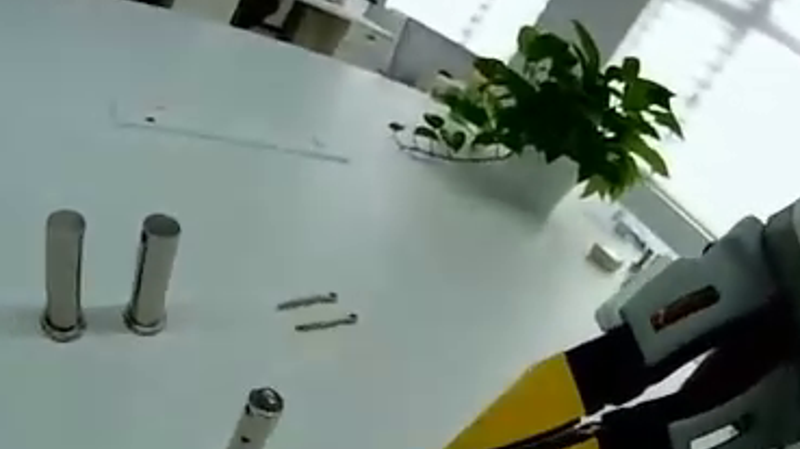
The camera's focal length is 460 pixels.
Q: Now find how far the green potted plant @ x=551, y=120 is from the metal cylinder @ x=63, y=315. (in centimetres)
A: 75.3 centimeters
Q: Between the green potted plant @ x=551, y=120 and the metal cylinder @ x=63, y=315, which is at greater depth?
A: the green potted plant
